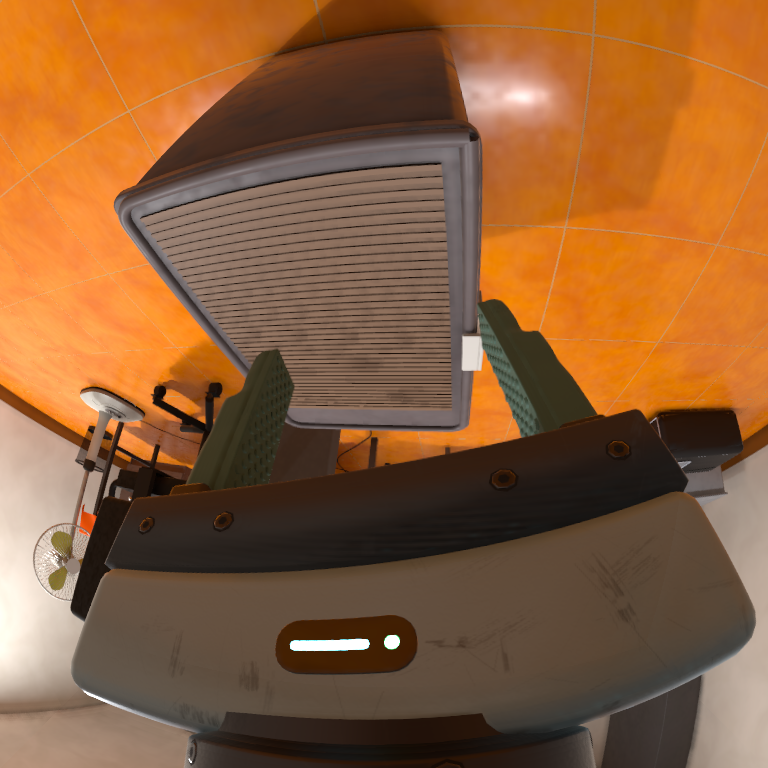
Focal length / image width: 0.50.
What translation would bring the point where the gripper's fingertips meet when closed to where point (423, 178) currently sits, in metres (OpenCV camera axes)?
(0.025, -0.110, 0.059)

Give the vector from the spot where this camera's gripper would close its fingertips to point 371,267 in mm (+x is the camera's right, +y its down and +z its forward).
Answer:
(-8, -74, 135)

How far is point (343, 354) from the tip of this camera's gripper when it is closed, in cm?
25.2

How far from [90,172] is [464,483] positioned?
93.5cm

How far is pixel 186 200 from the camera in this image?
0.234 m

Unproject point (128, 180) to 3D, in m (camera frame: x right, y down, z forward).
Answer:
(-0.528, -0.421, 0.599)

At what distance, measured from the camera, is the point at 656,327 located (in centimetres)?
85.7

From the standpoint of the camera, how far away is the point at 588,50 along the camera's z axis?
346mm

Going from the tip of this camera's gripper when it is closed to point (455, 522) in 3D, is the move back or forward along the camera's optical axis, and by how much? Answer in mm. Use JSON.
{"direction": "back", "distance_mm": 98}

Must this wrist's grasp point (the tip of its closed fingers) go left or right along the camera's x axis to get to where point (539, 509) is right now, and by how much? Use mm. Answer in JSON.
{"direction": "right", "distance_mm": 24}

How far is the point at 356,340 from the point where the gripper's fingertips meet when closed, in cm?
22.5

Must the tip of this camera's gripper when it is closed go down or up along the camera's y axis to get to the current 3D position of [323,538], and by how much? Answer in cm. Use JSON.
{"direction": "down", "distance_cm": 4.0}

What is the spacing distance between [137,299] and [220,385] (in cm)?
51.1

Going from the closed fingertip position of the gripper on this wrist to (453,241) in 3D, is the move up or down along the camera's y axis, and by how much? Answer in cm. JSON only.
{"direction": "up", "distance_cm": 8.6}

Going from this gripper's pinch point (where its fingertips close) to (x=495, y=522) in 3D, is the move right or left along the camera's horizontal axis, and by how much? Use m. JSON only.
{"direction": "right", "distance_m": 0.018}

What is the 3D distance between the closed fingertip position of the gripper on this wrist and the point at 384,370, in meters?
0.272

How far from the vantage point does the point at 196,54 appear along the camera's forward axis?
1.282 ft

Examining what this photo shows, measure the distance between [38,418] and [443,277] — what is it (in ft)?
11.006

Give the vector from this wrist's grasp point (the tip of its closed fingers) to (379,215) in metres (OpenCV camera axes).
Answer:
(-0.002, -0.097, 0.088)

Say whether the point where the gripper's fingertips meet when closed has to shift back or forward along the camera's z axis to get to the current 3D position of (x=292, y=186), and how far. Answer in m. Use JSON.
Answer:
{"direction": "forward", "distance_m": 0.072}
